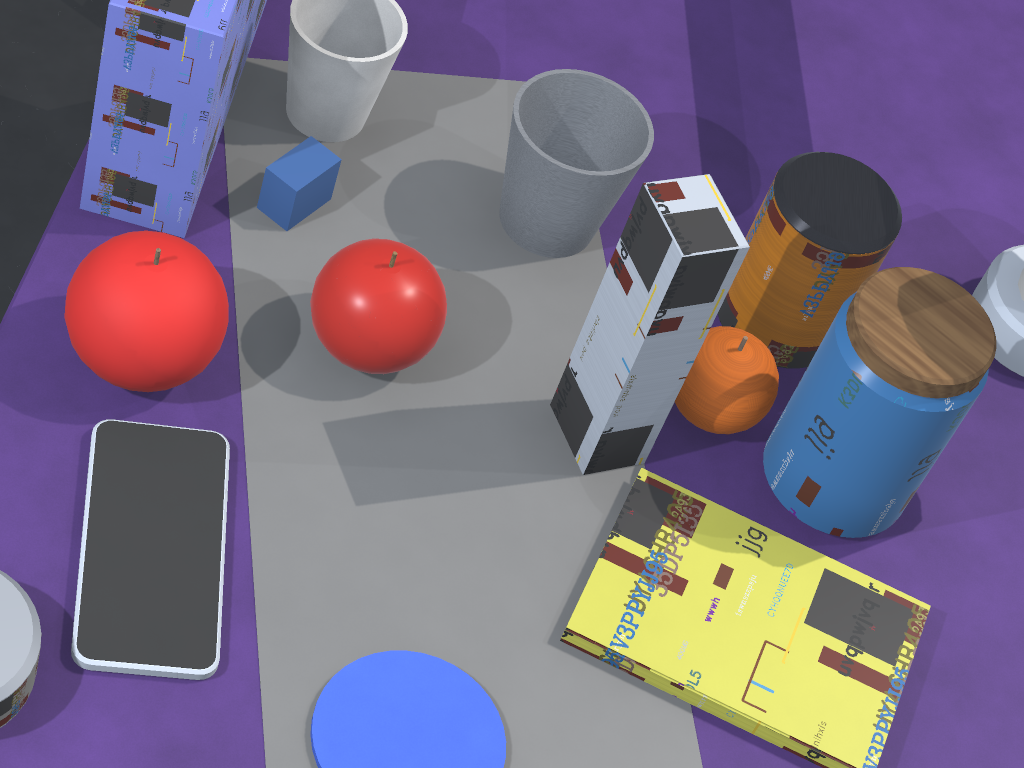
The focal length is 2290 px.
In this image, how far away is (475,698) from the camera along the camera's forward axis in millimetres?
1123

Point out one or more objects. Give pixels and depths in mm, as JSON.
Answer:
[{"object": "box", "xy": [648, 321], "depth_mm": 1132}, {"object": "book", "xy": [749, 625], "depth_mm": 1181}]

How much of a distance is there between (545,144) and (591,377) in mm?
188

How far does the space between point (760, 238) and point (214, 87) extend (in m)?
0.311

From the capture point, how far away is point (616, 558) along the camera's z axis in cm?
118.6

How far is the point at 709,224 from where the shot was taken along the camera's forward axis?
110.8 centimetres

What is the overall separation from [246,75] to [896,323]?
42.9 centimetres

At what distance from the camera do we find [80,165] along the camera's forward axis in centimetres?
127.9

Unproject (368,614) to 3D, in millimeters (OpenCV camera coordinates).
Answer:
(-72, 115, 1143)

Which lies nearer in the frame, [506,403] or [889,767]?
[889,767]

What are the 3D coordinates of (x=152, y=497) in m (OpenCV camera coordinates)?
(-0.180, 0.057, 1.145)

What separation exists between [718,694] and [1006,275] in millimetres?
354

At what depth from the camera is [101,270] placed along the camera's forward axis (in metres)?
1.146

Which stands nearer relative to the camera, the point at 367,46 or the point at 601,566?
the point at 601,566

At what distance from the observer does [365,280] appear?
1191 millimetres

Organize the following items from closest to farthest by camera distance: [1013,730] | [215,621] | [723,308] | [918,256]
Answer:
[215,621]
[1013,730]
[723,308]
[918,256]

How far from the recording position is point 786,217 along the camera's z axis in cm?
123.5

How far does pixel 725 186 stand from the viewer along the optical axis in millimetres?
1393
